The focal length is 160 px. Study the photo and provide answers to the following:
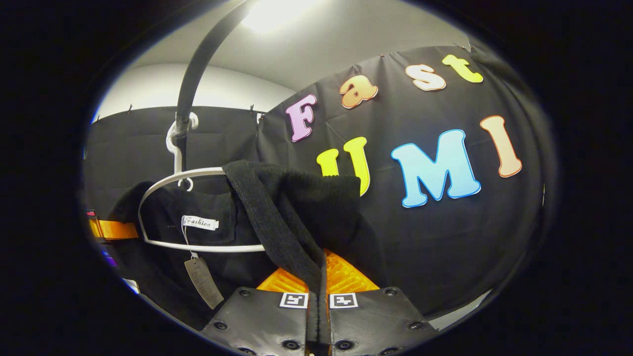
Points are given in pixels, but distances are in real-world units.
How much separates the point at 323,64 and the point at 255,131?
1.557m

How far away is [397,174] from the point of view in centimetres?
57.9

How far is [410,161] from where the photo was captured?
1.775 feet

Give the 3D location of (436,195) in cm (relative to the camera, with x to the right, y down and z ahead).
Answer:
(45.2, 4.5, 48.0)

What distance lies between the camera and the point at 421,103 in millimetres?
475

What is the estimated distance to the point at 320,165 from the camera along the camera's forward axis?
813 millimetres

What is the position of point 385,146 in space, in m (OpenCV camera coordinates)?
(0.287, -0.183, 0.604)

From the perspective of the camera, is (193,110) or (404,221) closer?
(404,221)

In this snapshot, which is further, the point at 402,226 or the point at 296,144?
the point at 296,144

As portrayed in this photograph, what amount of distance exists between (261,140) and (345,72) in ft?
2.493

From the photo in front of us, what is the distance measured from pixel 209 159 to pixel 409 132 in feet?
3.509

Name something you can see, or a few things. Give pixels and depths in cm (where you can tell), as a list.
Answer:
- black cloth wall (445, 237): 44.4 cm
- rail (195, 69)
- hanging paper tag (202, 276)
- white hanger (173, 177)

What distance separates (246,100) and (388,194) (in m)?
2.278

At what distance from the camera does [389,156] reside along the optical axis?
59.6 centimetres

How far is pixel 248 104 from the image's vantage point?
1852 millimetres

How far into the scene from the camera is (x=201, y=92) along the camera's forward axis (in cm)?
133.4

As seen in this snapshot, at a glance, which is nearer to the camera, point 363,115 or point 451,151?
point 451,151

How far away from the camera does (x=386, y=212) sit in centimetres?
61.0
